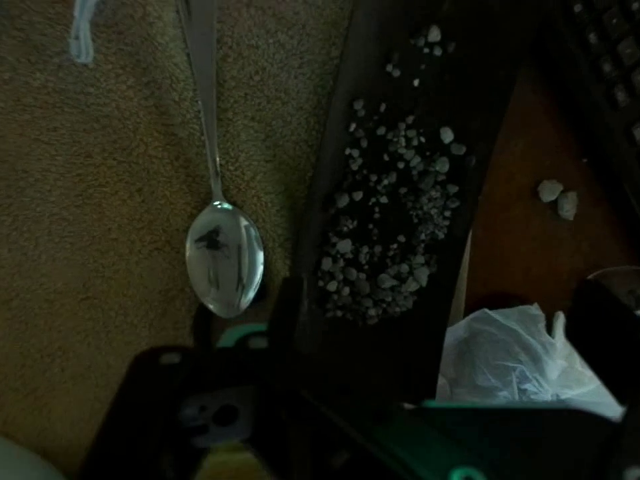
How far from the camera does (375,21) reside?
260mm

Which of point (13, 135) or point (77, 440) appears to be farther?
point (77, 440)

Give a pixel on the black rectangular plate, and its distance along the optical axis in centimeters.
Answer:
[479,81], 27.5 centimeters

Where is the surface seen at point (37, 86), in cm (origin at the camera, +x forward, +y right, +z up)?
(26.4, -14.8, 8.1)

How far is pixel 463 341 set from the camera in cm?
30.3

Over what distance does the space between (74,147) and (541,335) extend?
28.7 centimetres

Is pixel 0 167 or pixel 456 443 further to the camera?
pixel 0 167

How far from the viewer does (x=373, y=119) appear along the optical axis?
0.910 feet

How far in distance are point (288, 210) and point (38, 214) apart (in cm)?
13.6

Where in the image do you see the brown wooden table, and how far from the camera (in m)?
[517, 259], 0.318 m

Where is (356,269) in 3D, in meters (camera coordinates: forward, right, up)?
(0.290, 0.022, -0.017)

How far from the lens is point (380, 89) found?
0.27m

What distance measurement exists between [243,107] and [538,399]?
245 mm

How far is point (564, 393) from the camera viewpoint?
289 mm

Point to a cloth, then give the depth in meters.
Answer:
(93,220), 0.279 meters

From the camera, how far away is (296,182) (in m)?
0.29

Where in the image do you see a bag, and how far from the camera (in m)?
(509, 350), 0.291 m

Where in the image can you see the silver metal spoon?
(224,259)

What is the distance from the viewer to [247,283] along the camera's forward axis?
0.28m

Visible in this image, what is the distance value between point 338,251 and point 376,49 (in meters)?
0.11

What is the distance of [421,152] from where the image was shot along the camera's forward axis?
283 millimetres

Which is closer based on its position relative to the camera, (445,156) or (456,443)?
(456,443)
